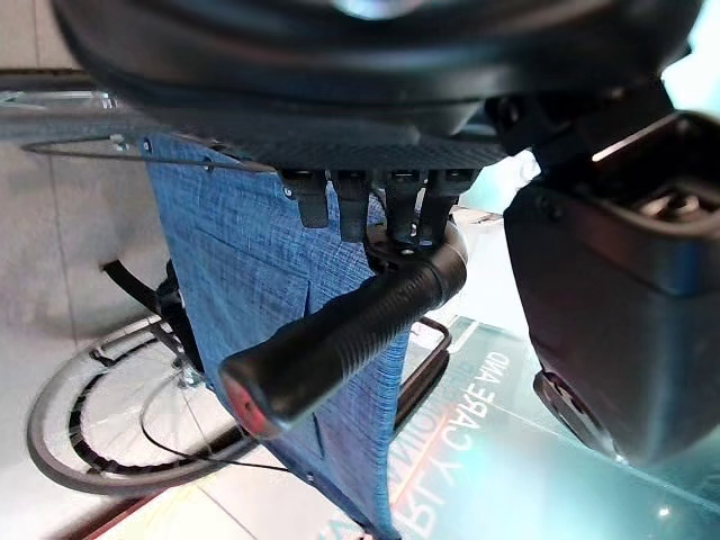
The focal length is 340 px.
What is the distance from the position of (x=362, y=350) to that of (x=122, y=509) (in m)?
1.093

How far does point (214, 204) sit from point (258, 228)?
0.067 m

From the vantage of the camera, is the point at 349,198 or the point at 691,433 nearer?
the point at 691,433

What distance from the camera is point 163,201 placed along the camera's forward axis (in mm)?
413

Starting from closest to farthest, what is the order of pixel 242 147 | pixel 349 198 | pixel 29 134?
pixel 242 147 → pixel 349 198 → pixel 29 134

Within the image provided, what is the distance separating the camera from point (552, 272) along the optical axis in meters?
0.066

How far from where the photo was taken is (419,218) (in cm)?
13.4

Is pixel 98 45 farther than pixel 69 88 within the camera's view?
No

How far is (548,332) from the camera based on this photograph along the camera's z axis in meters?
0.073

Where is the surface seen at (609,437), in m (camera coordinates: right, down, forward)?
(0.048, 0.033, 0.072)

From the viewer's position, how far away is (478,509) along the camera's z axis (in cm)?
105.9

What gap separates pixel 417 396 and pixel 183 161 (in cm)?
50.4

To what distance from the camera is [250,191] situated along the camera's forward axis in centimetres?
31.9

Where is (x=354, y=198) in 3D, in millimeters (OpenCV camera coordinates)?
(-8, -28, 114)

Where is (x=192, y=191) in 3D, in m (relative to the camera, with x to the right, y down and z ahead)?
(-0.200, -0.097, 0.367)

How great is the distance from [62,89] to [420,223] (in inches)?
14.65

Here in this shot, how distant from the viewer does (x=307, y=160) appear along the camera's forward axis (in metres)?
0.075

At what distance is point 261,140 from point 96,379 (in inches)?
31.07

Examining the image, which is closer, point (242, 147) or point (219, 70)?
point (219, 70)

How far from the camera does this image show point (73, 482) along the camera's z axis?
45.4cm

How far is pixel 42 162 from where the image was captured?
1.627ft

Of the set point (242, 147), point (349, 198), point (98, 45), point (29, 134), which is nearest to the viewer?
point (98, 45)

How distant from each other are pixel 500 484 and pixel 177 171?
125.5 cm
